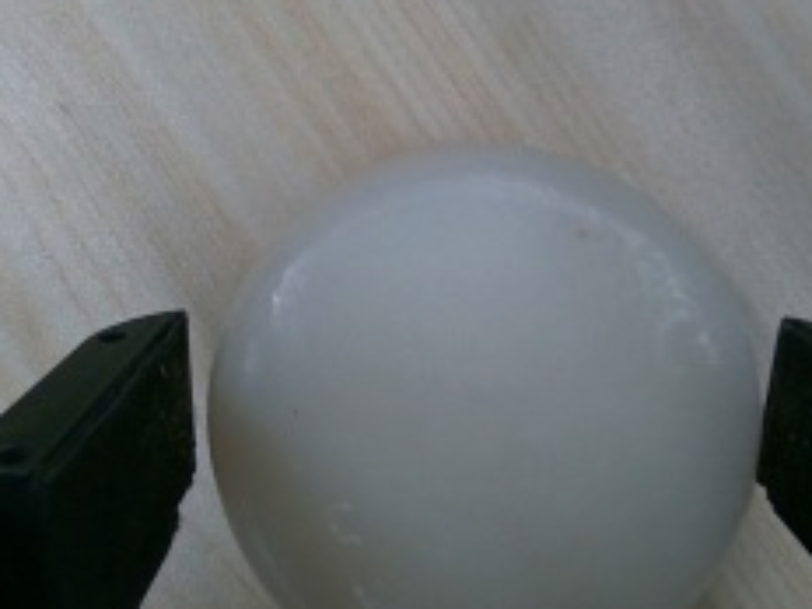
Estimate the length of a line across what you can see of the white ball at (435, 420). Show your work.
Actual span ≈ 5.7 cm
Opposite edges: (211, 420), (757, 420)
Span in the image = 757 − 211 = 546 px
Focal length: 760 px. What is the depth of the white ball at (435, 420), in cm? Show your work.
Distance from the camera = focal length × actual span ÷ span in the image = 760 × 5.7 ÷ 546 = 7.9 cm
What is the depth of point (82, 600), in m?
0.07
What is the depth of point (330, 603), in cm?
7.9
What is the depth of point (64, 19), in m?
0.12
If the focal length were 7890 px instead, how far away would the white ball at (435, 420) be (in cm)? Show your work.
Distance from the camera = focal length × actual span ÷ span in the image = 7890 × 5.7 ÷ 546 = 82.4 cm
